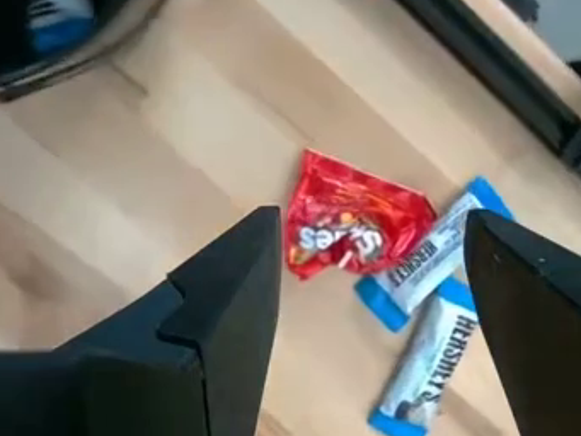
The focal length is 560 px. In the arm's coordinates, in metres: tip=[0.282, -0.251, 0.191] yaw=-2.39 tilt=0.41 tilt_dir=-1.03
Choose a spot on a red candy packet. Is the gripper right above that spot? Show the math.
Red candy packet: pixel (360, 218)
Where the gripper would land: (324, 191)
Offset right in the picture ~ 0.019 m
Offset up in the picture ~ -0.014 m
Picture right, in the arm's axes = (cos(yaw), sin(yaw)) = (cos(-2.39), sin(-2.39)) = (-0.731, -0.683)
Picture up, in the arm's axes = (-sin(yaw), cos(yaw)) = (0.683, -0.731)
Move = offset right * picture right + offset up * picture up = 0.019 * (-0.731, -0.683) + (-0.014) * (0.683, -0.731) = (-0.023, -0.003) m
New position = tip + move = (0.282, -0.251) + (-0.023, -0.003) = (0.259, -0.254) m
Length of the move = sqrt((-0.023)**2 + (-0.003)**2) = 0.023 m
Lined up (within 0.02 m)? 0.023 >= 0.02, so no
